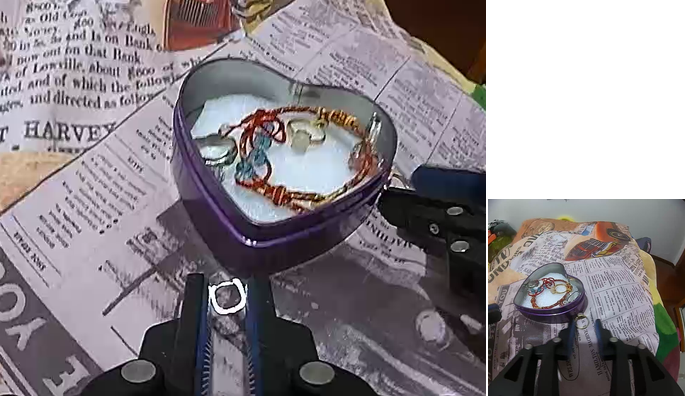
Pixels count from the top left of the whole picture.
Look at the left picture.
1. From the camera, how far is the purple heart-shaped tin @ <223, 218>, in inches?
6.1
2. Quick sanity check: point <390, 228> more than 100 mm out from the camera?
yes
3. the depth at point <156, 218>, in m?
0.180
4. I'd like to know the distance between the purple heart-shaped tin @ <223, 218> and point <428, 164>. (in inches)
5.0
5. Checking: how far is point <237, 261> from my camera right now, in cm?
16.2
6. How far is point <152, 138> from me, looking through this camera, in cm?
20.9
